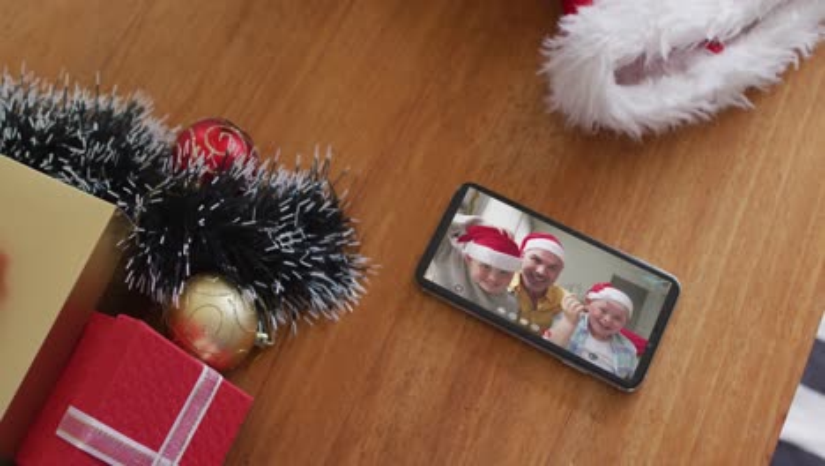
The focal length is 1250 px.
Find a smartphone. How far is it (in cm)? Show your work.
Location: (550, 286)
Endpoints: (438, 230), (660, 339)
Size in the image = √((660 − 438)² + (339 − 230)²) = 247 px
Physical size ≈ 16.3 cm
Depth = focal length × physical size / size in the image = 1250 × 16.3 / 247 = 82.5 cm
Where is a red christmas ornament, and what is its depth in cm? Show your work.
Location: (214, 145)
Endpoints: (175, 147), (252, 143)
Size in the image = √((252 − 175)² + (147 − 143)²) = 77 px
Physical size ≈ 4.9 cm
Depth = focal length × physical size / size in the image = 1250 × 4.9 / 77 = 79.5 cm
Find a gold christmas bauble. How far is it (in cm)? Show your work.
Location: (214, 322)
Endpoints: (185, 283), (242, 359)
Size in the image = √((242 − 185)² + (359 − 283)²) = 95 px
Physical size ≈ 5.8 cm
Depth = focal length × physical size / size in the image = 1250 × 5.8 / 95 = 76.3 cm
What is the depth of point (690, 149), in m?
0.850
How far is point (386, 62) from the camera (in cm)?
85.5
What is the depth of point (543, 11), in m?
0.865
